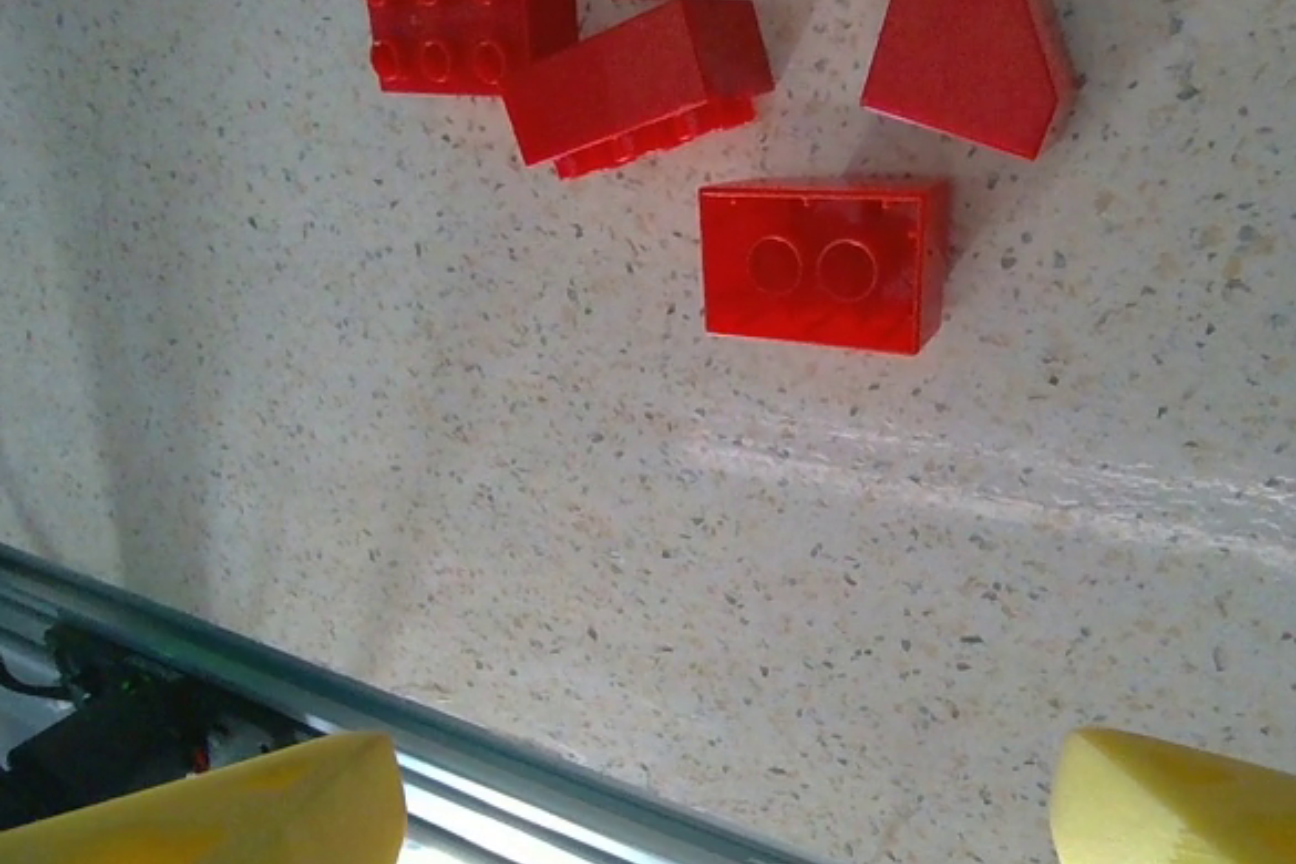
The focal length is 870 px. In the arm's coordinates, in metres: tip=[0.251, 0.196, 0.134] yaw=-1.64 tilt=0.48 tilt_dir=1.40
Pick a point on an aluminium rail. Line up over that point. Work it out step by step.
Aluminium rail: at (554, 787)
Where the gripper would land: (976, 405)
Offset right in the picture ≈ -0.143 m
Offset up in the picture ≈ -0.184 m
Picture right, in the arm's axes = (cos(yaw), sin(yaw)) = (cos(-1.64), sin(-1.64)) = (-0.069, -0.998)
Picture up, in the arm's axes = (-sin(yaw), cos(yaw)) = (0.998, -0.069)
Move = offset right · picture right + offset up · picture up = -0.143 · (-0.069, -0.998) + (-0.184) · (0.998, -0.069) = (-0.174, 0.155) m
Goal = tip + move = (0.251, 0.196) + (-0.174, 0.155) = (0.077, 0.351) m
Distance to move = √((-0.174)² + 0.155²) = 0.233 m
Lined up before the move (within 0.02 m)? 0.233 ≥ 0.02, so no
